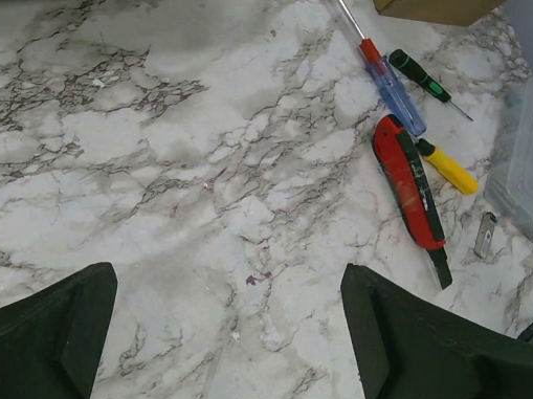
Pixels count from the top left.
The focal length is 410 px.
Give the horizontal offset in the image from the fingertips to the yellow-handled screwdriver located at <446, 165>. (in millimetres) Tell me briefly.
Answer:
236 mm right.
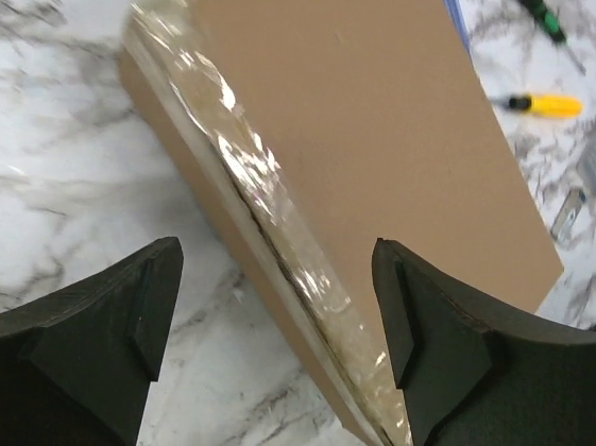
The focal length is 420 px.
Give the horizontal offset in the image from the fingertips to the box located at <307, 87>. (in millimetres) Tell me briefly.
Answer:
13 mm right.
